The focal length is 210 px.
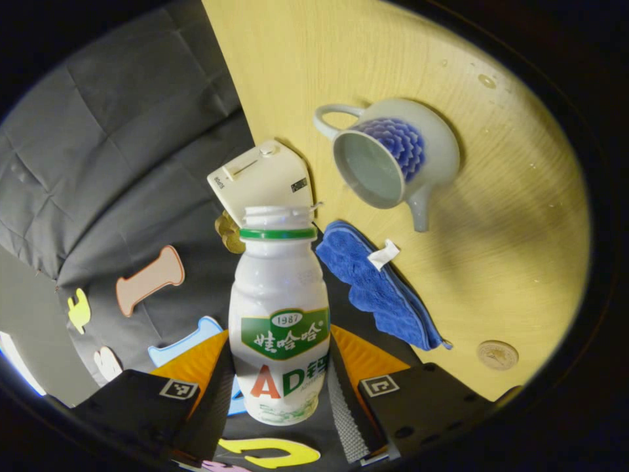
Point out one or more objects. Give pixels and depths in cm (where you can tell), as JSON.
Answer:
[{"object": "white water bottle", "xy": [278, 288]}, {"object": "wooden table", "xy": [510, 262]}, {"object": "white toaster", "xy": [261, 177], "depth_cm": 32.6}, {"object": "blue cloth", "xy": [373, 282], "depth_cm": 34.7}, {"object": "round brown coaster", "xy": [497, 354]}, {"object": "teapot", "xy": [392, 154], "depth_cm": 9.9}]

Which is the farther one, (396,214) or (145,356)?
(145,356)

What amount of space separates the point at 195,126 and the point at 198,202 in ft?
0.911

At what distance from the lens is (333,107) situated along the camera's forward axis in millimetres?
144

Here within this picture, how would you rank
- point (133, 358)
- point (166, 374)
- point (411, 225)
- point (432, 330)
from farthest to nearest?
point (133, 358), point (432, 330), point (411, 225), point (166, 374)

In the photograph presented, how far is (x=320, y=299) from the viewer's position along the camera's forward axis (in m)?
0.102

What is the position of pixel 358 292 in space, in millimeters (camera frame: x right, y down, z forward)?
(96, 134, 425)

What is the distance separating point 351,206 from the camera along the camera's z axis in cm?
33.7

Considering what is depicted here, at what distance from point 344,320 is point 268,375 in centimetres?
44.0

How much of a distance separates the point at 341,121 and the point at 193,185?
0.555 metres

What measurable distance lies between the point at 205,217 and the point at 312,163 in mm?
401

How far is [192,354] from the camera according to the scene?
82 mm

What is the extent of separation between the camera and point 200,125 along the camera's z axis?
477 millimetres

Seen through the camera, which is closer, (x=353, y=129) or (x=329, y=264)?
(x=353, y=129)

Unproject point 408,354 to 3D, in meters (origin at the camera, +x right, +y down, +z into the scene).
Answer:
(0.284, 0.363, 0.456)

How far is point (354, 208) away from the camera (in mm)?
329

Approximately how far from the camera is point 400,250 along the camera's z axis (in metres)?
0.289

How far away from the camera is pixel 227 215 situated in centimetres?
39.7
